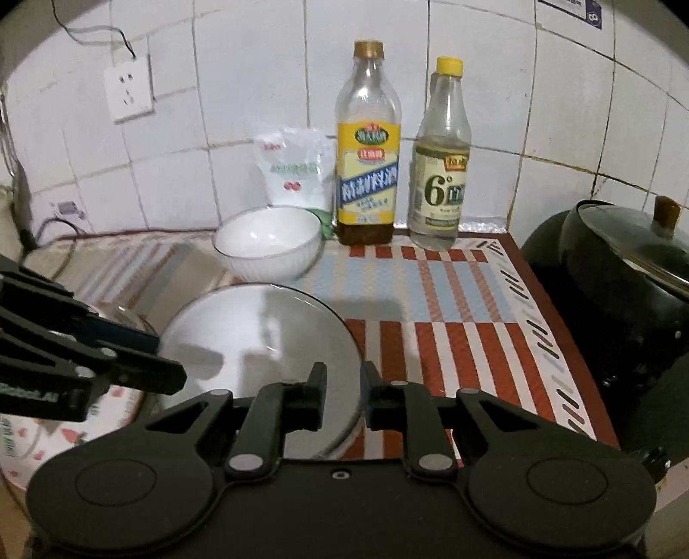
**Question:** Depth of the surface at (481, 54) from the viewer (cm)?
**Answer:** It's about 29.4 centimeters away.

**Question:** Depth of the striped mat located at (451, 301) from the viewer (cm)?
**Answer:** It's about 33.5 centimeters away.

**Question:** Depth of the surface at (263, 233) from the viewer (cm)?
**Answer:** It's about 38.0 centimeters away.

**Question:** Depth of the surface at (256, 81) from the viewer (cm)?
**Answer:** It's about 34.2 centimeters away.

